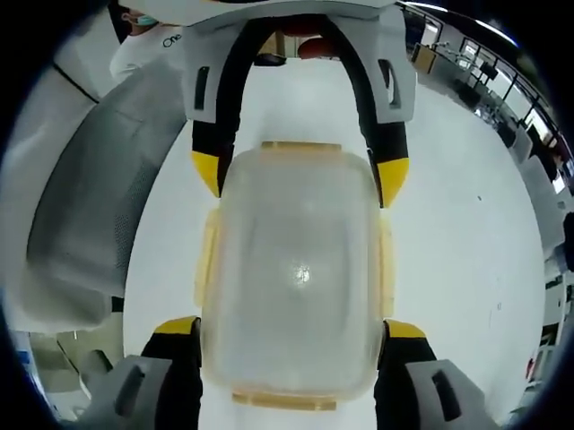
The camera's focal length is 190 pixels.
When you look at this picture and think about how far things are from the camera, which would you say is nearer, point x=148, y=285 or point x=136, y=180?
Point x=148, y=285.

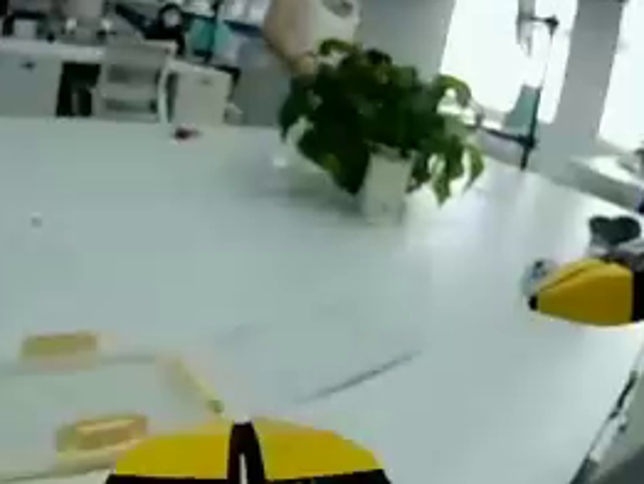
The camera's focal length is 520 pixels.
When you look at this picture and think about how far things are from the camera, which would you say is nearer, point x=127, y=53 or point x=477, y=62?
Point x=127, y=53.

